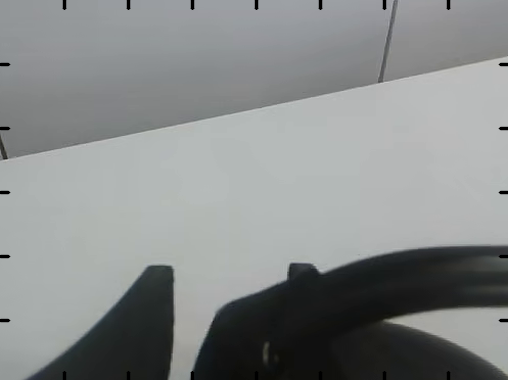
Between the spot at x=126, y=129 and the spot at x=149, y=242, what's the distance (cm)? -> Roughly 26.1 cm.
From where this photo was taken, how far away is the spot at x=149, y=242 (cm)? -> Roughly 34.9 cm.
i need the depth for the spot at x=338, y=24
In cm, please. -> Roughly 61.6 cm.
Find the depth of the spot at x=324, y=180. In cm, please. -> Roughly 39.1 cm.
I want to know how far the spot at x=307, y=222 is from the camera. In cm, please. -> Roughly 35.5 cm.
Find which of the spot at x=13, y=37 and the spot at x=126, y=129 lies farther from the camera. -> The spot at x=126, y=129.
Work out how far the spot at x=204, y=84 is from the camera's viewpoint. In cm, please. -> Roughly 59.4 cm.
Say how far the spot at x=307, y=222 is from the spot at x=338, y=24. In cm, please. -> Roughly 32.1 cm.
